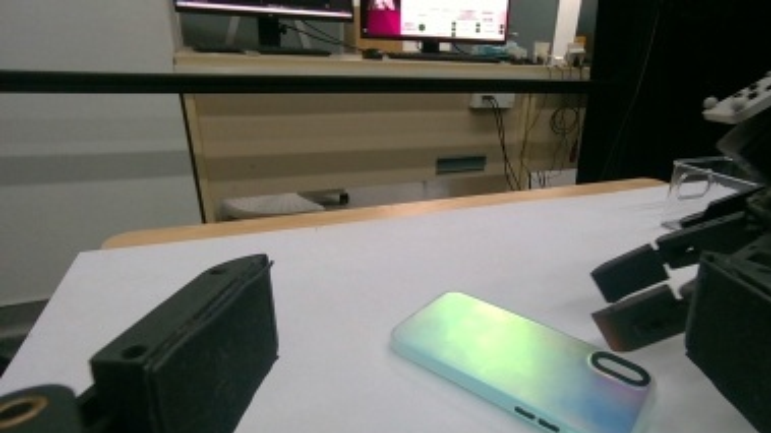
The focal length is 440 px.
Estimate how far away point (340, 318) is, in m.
0.307
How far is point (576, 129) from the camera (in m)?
1.833
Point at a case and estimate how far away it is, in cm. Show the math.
Location: (519, 366)
Edges: (417, 312), (644, 425)
Apparent size = sqrt((644 - 417)**2 + (425 - 312)**2) = 254 px
True size ~ 14.8 cm
Distance = focal length * true size / apparent size = 440 * 14.8 / 254 = 25.6 cm
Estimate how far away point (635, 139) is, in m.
1.443
